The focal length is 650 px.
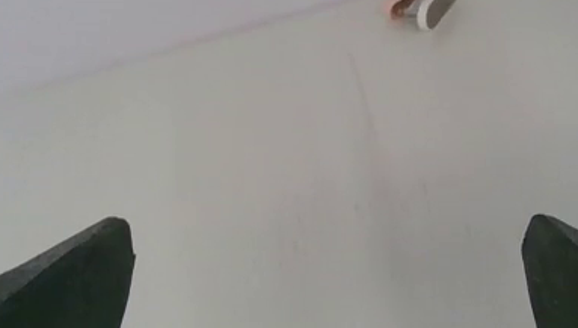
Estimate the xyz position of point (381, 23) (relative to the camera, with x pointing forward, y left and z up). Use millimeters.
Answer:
(585, -85, 128)

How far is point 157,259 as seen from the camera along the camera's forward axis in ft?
1.518

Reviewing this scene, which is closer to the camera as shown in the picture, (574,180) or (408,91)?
(574,180)

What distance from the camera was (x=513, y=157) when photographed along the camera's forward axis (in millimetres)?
436

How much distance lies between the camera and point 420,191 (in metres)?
0.439

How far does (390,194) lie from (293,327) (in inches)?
4.50

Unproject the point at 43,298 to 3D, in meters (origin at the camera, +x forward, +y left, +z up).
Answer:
(0.105, 0.038, -0.021)

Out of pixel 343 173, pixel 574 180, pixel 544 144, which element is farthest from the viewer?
pixel 343 173

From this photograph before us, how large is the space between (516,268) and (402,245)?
0.238ft

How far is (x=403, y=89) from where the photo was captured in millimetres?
516

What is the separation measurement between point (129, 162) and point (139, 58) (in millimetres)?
135

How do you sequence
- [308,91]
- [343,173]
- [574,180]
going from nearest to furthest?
1. [574,180]
2. [343,173]
3. [308,91]

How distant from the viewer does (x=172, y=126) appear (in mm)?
561

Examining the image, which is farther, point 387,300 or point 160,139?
point 160,139

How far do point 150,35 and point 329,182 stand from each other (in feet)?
0.838

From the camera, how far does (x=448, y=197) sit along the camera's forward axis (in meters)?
0.430

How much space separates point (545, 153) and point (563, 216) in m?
0.055

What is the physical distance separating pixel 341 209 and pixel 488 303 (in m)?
0.121

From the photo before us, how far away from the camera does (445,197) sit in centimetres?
43.1

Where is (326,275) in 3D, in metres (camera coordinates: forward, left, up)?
(0.414, -0.025, -0.071)

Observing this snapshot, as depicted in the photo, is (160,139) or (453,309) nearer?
(453,309)

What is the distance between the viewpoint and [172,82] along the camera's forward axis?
1.986ft

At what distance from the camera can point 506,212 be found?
16.07 inches
